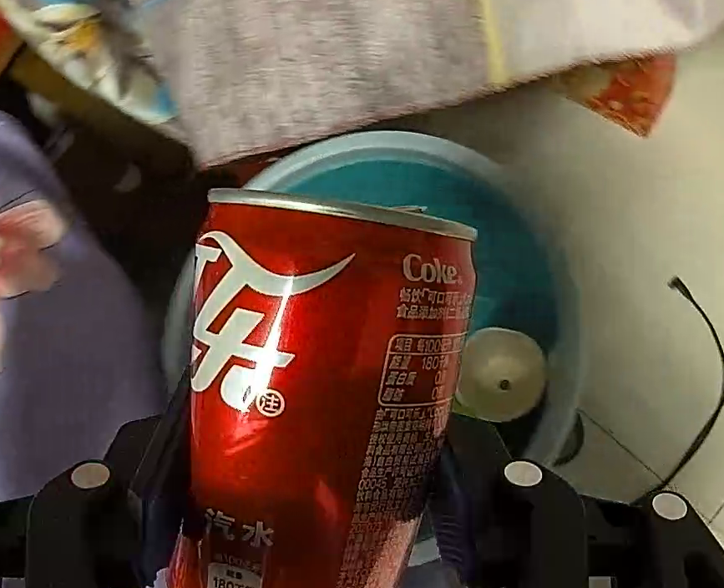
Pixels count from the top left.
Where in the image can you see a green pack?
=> No green pack in view.
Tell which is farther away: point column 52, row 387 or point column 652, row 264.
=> Point column 652, row 264.
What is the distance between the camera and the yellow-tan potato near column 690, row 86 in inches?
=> No yellow-tan potato in this image.
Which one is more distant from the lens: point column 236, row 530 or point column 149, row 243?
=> Point column 149, row 243.
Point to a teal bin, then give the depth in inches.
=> column 533, row 289, 10.2 inches
